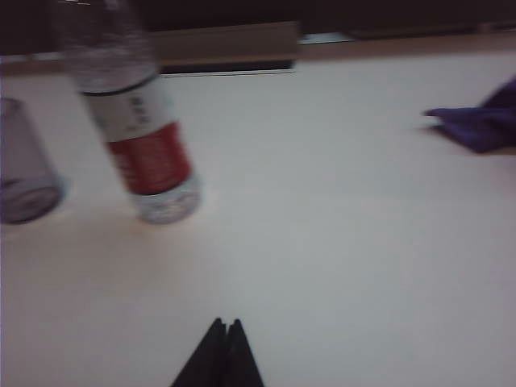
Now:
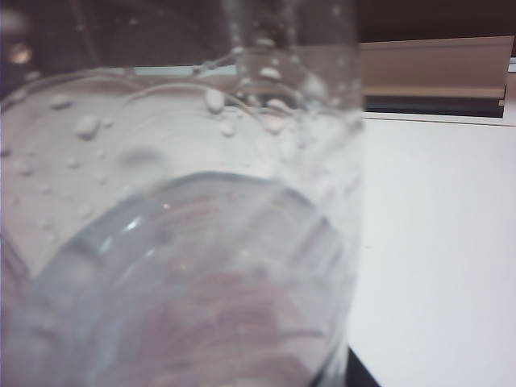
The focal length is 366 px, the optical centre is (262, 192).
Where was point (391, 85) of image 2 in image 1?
[240, 55]
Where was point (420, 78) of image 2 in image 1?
[256, 49]
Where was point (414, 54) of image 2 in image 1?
[250, 34]
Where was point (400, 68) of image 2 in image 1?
[243, 44]
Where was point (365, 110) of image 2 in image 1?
[222, 70]
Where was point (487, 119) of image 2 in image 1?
[287, 70]
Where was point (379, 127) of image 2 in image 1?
[229, 79]
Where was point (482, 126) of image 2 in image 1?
[283, 74]
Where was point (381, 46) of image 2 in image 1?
[229, 29]
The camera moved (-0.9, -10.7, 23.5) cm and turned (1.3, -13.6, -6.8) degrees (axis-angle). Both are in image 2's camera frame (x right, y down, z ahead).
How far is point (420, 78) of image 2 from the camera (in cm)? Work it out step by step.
In image 1: (256, 49)
Lens distortion: small
Without the rotation = (256, 49) rotated by (-1.3, 13.6, 6.8) degrees = (361, 60)
Parallax in x = 361 - 420 = -59 px
Pixels from centre = 361 - 262 = 99 px
Depth = (focal length * move right - pixels from centre * move ahead) / parallax = (366 * (-0.9) - 99 * 23.5) / (-59) = (-329.4 - 2326.5) / (-59) = -2655.9 / (-59) = 45.0 cm
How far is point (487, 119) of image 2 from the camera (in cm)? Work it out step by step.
In image 1: (287, 70)
Lens distortion: small
Without the rotation = (287, 70) rotated by (-1.3, 13.6, 6.8) degrees = (392, 83)
Parallax in x = 392 - 487 = -95 px
Pixels from centre = 392 - 262 = 130 px
Depth = (focal length * move right - pixels from centre * move ahead) / parallax = (366 * (-0.9) - 130 * 23.5) / (-95) = (-329.4 - 3055) / (-95) = -3384.4 / (-95) = 35.6 cm
